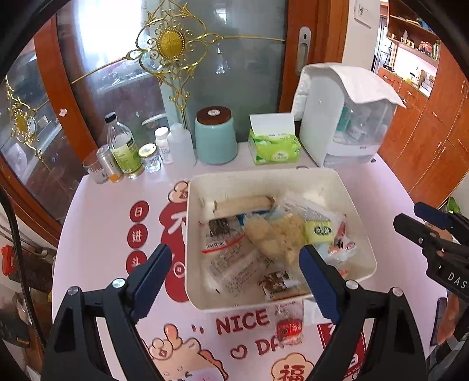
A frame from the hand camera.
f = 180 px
Across the image, toward the red label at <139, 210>, which way does the white bin at <321, 185> need to go? Left or right?

left

To get the red label onto the teal jar, is the required image direction down or up?

up

How should the teal jar at <215, 138> be displaced, using the camera's left/right, up/down and forward/back directions, so that it sits where the white bin at <321, 185> is? Use metres. A rough figure will do.

right by 0.25 m, down by 0.12 m, back by 0.03 m

